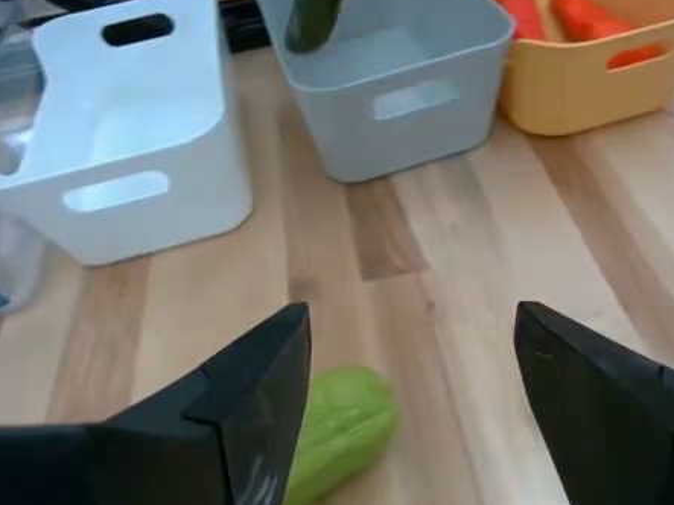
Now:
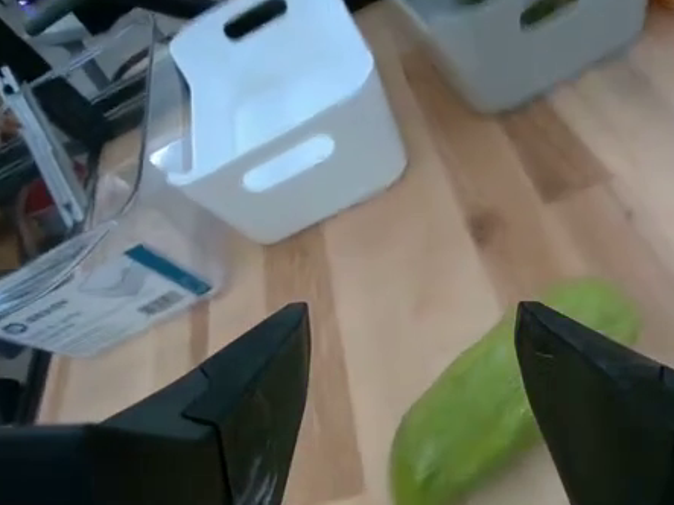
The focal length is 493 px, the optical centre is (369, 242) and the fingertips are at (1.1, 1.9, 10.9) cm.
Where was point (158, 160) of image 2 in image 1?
out of view
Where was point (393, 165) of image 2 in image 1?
[237, 211]
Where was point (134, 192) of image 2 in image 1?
out of view
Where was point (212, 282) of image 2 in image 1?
[12, 296]
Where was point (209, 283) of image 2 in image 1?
[7, 297]
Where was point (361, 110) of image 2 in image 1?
[202, 156]
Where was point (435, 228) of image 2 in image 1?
[259, 282]
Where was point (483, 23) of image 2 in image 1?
[343, 102]
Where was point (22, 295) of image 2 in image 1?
out of view
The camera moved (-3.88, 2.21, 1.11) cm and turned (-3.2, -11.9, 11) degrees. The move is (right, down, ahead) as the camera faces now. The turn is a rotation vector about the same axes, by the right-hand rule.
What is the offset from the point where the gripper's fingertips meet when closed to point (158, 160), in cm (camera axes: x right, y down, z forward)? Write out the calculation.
Match in image 1: out of view, so can't triangulate
Estimated depth ≈ 28.1 cm
Right of the camera = (x - centre x) * depth / focal length = (158 - 369) * 28.1 / 493 = -12.0 cm
Down from the camera = (y - centre y) * depth / focal length = (160 - 242) * 28.1 / 493 = -4.7 cm
Offset = (right, down, depth) - fingertips = (-12.0, -4.7, 28.1) - (1.1, 1.9, 10.9) = (-13.1, -6.6, 17.2) cm
Would closing now pinch that exact spot? no
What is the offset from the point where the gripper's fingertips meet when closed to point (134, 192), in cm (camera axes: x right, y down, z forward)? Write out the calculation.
Match in image 1: out of view, so can't triangulate
Estimated depth ≈ 24.8 cm
Right of the camera = (x - centre x) * depth / focal length = (134 - 369) * 24.8 / 493 = -11.8 cm
Down from the camera = (y - centre y) * depth / focal length = (192 - 242) * 24.8 / 493 = -2.5 cm
Offset = (right, down, depth) - fingertips = (-11.8, -2.5, 24.8) - (1.1, 1.9, 10.9) = (-12.9, -4.4, 13.9) cm
Would closing now pinch that exact spot? no
